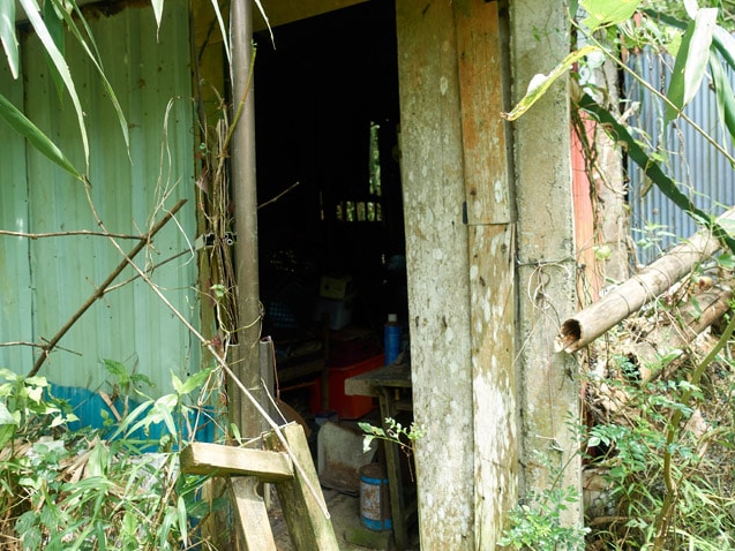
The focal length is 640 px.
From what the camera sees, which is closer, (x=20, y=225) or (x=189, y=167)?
(x=189, y=167)

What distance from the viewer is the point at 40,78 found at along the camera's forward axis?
12.0 feet

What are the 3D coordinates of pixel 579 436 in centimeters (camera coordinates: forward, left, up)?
(237, -78, -59)

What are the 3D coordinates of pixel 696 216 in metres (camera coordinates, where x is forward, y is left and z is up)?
(2.83, -1.43, 0.26)

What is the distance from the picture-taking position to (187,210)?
3069 mm

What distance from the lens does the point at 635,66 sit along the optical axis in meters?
4.52

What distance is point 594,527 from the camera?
2.85 meters

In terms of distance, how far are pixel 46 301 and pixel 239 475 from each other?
2412 mm

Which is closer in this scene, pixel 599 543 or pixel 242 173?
pixel 242 173

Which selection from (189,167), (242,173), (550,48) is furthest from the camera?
(189,167)

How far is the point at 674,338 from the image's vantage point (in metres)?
3.51

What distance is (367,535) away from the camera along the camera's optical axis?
345 cm

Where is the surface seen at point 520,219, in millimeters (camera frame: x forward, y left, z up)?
(2525, -599, 218)

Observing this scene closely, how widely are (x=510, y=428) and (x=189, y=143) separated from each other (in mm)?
1941

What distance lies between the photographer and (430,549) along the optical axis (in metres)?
2.71

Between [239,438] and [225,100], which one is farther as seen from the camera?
[225,100]

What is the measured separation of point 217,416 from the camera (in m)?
2.88

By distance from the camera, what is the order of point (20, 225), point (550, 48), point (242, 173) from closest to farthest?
point (242, 173) → point (550, 48) → point (20, 225)

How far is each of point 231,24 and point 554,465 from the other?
6.36ft

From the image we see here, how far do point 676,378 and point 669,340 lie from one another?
0.22 m

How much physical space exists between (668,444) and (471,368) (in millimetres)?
756

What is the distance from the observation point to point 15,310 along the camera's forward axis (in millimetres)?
3800

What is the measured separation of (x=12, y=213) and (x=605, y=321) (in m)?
3.35
